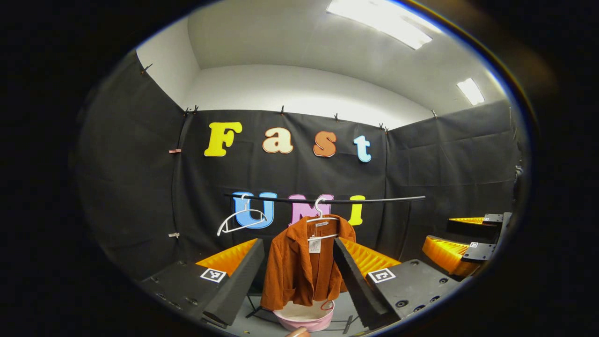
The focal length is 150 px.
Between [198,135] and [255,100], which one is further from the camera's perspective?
[255,100]

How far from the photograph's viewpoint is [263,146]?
1111 mm

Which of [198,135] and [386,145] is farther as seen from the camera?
[386,145]

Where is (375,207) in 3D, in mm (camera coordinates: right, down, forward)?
(676, 356, 1174)

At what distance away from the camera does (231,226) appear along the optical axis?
37.83 inches

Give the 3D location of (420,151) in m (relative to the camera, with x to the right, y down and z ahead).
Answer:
(1.078, -0.201, 1.001)

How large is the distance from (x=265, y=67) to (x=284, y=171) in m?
1.820

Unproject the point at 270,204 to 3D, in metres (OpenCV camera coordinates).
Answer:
(-0.209, 0.269, 1.054)

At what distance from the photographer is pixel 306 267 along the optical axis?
46.0 centimetres

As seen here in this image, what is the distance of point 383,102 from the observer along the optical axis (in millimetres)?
1764

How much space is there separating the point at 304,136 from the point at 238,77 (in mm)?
1457

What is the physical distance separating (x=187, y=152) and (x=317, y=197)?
1130mm

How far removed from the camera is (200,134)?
3.324 ft

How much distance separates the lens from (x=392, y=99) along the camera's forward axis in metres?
1.772

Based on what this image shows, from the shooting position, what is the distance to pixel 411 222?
906 mm

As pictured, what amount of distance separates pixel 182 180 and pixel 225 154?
0.437 m

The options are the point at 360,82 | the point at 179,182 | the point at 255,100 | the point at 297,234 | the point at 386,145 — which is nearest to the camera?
the point at 297,234

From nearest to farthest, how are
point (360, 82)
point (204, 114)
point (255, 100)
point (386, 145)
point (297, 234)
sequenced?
point (297, 234)
point (204, 114)
point (386, 145)
point (255, 100)
point (360, 82)

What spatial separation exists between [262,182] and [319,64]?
6.889 feet

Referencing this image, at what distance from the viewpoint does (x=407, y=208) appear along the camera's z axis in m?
0.983

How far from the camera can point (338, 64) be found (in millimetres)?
1636

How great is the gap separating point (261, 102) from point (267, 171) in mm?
999

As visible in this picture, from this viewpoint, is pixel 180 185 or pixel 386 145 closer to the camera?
pixel 180 185
